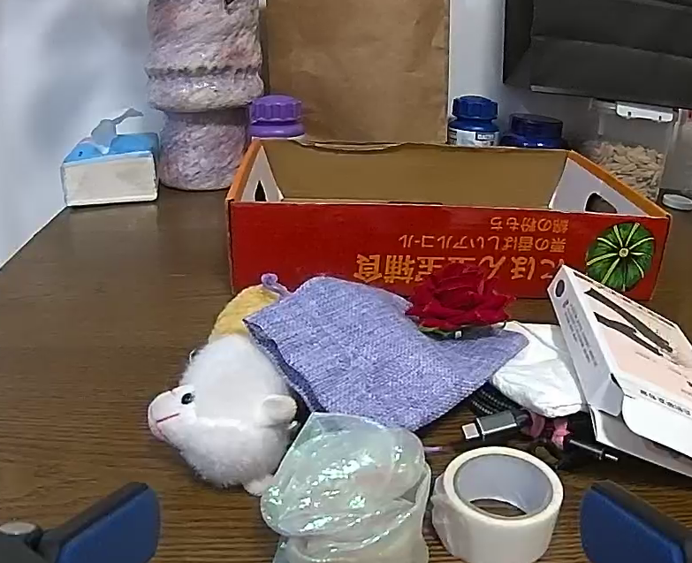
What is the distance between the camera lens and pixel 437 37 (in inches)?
27.73

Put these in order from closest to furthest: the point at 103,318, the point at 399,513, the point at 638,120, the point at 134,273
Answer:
the point at 399,513 < the point at 103,318 < the point at 134,273 < the point at 638,120

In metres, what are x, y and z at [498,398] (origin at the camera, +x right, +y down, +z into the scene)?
(0.077, 0.058, 0.323)

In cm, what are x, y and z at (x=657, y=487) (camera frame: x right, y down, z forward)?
(14.8, 9.7, 27.8)

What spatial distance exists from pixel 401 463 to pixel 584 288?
0.199 metres

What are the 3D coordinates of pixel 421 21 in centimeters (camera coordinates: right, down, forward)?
(8.1, -28.9, 68.9)

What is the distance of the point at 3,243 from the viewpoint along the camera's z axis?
846 millimetres

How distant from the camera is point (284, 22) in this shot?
70.3 centimetres

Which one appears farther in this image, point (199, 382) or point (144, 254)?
point (144, 254)

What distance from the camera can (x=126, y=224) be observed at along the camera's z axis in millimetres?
611

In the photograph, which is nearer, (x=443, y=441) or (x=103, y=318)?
(x=443, y=441)

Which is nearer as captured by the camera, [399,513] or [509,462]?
[399,513]

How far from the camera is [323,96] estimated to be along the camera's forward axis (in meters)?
0.719

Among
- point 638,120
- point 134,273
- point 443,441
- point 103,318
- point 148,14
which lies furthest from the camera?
point 638,120

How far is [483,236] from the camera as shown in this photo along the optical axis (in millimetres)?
445

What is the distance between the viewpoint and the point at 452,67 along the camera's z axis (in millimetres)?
776

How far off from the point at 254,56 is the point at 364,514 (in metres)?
0.584

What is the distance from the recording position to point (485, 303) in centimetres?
34.7

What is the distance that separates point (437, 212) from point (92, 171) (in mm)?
397

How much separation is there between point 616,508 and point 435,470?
0.184 meters

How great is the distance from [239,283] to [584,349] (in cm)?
24.1

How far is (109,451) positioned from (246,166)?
0.916 feet

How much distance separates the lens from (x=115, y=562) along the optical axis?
10.9 cm
